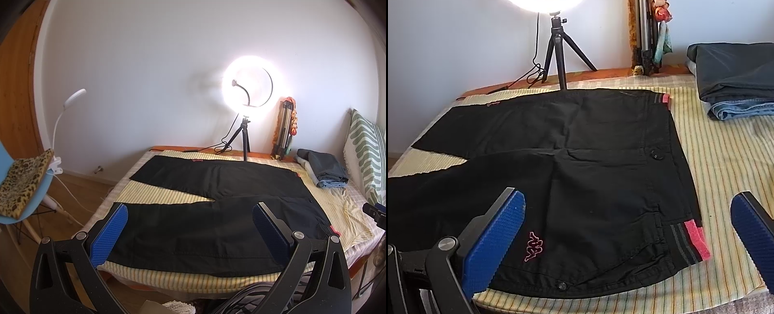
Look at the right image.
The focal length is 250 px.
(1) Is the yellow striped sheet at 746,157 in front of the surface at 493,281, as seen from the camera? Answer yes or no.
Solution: No
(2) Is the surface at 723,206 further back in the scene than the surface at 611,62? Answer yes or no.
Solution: No
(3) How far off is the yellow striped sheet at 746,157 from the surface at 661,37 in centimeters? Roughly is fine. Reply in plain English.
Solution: Going straight from the surface at 661,37 to the yellow striped sheet at 746,157 covers 38 cm.
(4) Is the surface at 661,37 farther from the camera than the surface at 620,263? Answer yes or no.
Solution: Yes
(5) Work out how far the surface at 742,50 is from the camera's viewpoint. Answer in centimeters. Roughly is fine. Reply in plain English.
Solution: From the lens, the surface at 742,50 is about 46 cm away.
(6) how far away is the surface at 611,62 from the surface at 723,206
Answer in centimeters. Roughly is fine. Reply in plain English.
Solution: The straight-line distance between the surface at 723,206 and the surface at 611,62 is 55 cm.
